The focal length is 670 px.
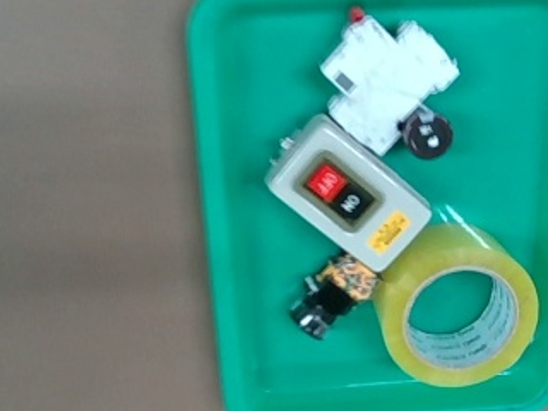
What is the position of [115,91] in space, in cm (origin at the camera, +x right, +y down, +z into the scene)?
(-10.5, -7.5, 45.3)

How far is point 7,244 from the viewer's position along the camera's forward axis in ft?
1.584

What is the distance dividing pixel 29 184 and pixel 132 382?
6.77 inches

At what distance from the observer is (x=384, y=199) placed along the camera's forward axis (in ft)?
1.393

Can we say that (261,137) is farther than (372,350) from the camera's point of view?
No

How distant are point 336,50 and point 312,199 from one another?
94mm

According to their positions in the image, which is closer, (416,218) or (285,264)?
(416,218)

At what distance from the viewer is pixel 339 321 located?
506 mm

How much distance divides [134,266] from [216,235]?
0.078 m

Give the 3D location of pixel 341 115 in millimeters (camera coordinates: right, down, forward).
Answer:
(43, -57, 425)

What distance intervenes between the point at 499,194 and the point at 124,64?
0.277m

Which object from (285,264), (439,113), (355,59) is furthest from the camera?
(285,264)

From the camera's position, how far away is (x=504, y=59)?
448 mm

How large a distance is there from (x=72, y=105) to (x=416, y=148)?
9.03 inches

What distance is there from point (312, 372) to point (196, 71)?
24.9 cm

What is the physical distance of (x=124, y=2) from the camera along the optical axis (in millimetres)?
437

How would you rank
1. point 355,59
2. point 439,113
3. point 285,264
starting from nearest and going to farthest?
point 355,59
point 439,113
point 285,264

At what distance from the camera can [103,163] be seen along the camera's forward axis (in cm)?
46.7

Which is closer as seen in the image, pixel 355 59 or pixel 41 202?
pixel 355 59

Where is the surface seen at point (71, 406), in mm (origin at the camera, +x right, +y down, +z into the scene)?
(-161, 160, 524)

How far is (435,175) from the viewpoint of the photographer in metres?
0.474

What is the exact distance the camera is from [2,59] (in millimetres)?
446

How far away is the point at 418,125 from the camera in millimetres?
416
